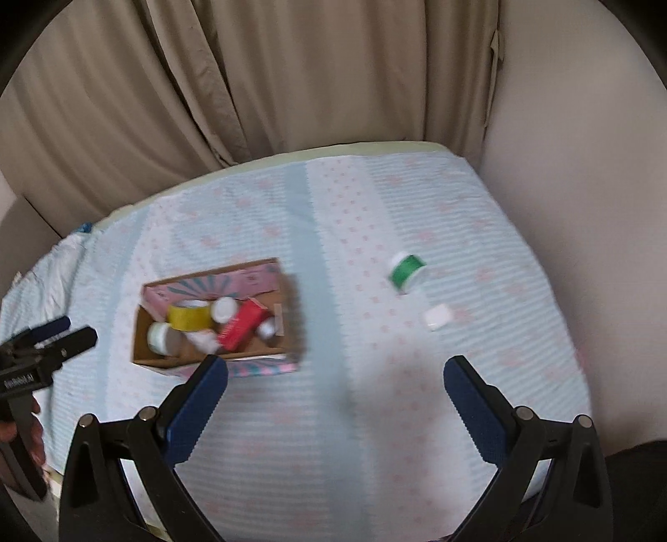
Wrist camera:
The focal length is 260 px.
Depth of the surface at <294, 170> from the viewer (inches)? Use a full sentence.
The surface at <294, 170> lies at roughly 27.5 inches from the camera.

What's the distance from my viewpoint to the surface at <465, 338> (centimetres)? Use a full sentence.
The estimated depth of the surface at <465, 338> from the camera is 41.9 centimetres.

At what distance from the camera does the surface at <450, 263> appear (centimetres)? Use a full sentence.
From the lens, the surface at <450, 263> is about 50.2 centimetres away.

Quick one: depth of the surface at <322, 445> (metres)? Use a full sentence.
The distance from the camera to the surface at <322, 445> is 0.353 metres.

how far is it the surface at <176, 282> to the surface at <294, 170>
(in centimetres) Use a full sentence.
In the real scene, the surface at <176, 282> and the surface at <294, 170> are separated by 46.9 centimetres, point to point.

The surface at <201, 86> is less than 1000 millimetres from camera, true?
yep

